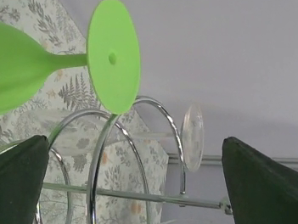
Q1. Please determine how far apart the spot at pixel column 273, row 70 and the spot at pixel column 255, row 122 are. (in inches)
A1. approx. 9.6 in

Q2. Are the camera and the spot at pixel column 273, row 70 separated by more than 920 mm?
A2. no

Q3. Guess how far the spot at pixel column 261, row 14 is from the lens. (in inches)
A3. approx. 21.1 in

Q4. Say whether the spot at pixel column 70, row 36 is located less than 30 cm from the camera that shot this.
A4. no

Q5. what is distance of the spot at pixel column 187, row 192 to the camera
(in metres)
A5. approx. 1.147 m

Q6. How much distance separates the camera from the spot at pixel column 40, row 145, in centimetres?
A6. approx. 13.9 cm

